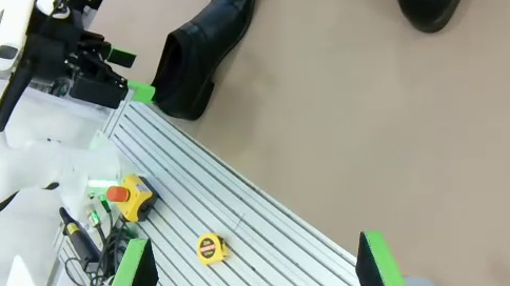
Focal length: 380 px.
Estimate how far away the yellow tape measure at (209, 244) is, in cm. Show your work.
Real span ≈ 6.1 cm
Edge pixels: (204, 233), (217, 262)
Span in the image = √((217 - 204)² + (262 - 233)²) = 32 px
Distance = focal length × real span / span in the image = 380 × 6.1 / 32 = 72.4 cm
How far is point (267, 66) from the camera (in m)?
0.579
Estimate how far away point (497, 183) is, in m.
0.366
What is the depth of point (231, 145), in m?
0.585
